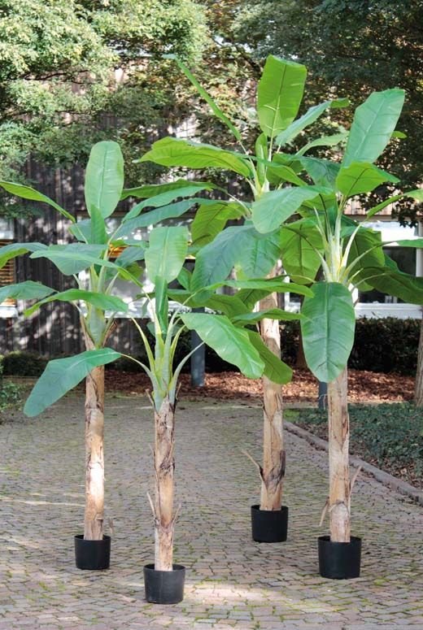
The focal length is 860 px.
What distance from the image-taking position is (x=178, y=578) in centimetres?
501

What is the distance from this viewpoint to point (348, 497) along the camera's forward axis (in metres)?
5.53

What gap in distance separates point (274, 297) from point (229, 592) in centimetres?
229

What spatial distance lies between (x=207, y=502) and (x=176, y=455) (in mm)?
2504

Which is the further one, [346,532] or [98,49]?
[98,49]

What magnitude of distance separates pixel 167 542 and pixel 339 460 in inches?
48.6

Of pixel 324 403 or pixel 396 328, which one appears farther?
pixel 396 328

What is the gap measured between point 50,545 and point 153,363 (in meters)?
2.03

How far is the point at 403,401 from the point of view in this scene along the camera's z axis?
48.7ft

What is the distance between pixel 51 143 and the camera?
510 inches

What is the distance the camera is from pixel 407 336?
61.7 ft

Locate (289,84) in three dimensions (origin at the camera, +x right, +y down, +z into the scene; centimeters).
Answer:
(52, -156, 578)

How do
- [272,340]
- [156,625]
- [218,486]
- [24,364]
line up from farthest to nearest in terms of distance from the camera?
[24,364]
[218,486]
[272,340]
[156,625]

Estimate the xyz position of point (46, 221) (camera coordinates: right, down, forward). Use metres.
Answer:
(-3.85, -2.19, 20.08)

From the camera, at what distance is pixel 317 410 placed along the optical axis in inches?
503

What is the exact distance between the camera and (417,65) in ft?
39.9

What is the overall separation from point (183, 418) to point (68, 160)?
4.41 m

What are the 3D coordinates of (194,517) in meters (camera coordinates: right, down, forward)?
(-0.15, 1.70, 7.21)

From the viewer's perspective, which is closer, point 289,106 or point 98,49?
point 289,106

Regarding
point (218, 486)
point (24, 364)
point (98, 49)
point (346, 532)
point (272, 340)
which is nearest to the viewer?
point (346, 532)

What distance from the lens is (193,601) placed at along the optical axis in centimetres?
507

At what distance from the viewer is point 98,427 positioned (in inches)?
223

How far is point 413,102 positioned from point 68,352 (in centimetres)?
1085
